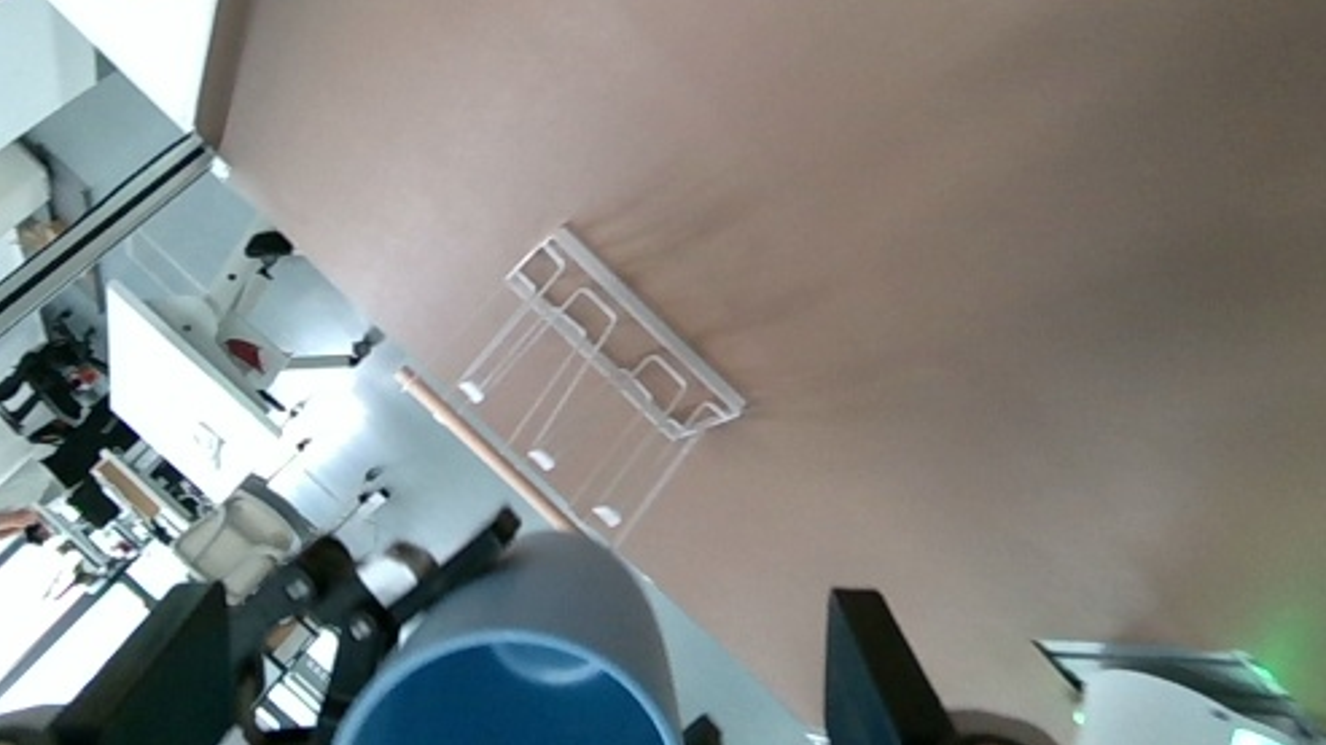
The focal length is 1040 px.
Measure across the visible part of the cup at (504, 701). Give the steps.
Real size ≈ 6.8 cm
Edges: (353, 701), (676, 701)
Size in pixels = 676 - 353 = 323 px
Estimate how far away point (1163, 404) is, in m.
0.616
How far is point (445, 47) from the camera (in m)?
0.834
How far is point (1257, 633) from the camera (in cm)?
70.3
